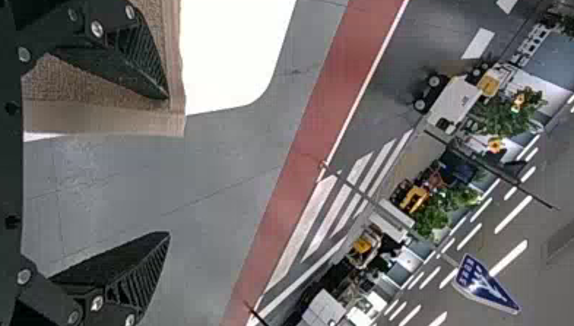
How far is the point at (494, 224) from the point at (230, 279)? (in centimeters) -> 763.4 centimeters.
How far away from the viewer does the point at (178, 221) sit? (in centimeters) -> 191.3 centimeters.
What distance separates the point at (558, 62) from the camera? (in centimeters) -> 1134.1 centimeters.
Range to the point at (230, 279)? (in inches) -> 129.2 inches.
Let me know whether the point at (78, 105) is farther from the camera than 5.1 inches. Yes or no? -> Yes.
